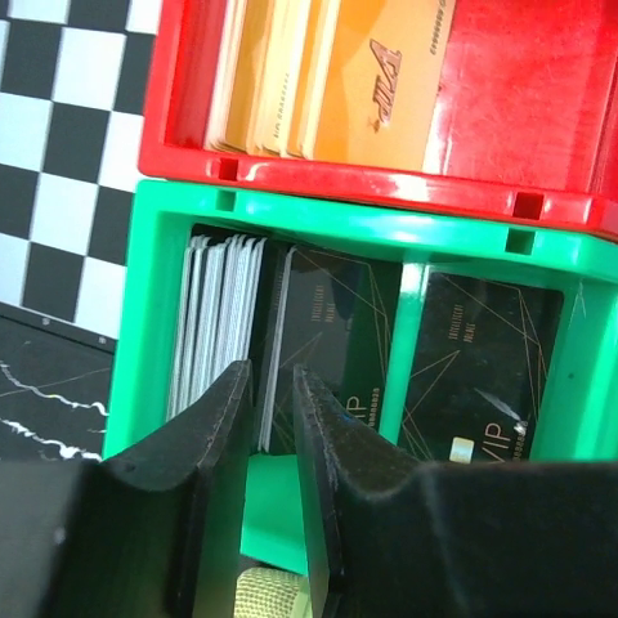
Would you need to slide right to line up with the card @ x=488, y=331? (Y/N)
Y
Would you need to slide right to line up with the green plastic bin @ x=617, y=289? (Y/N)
Y
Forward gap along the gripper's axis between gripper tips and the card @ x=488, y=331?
4.8 cm or so.
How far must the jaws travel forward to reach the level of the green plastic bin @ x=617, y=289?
Roughly 2.6 cm ahead of the tips.
